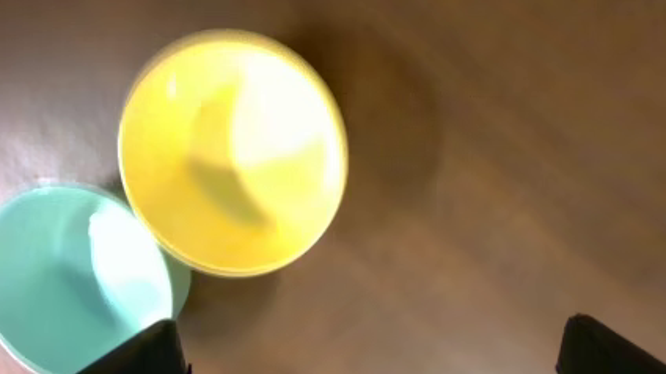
Compared with the fingertips, the teal bowl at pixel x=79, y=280 sits off to the side by 20.2 centimeters left.
The depth of the teal bowl is 34.2 centimeters.
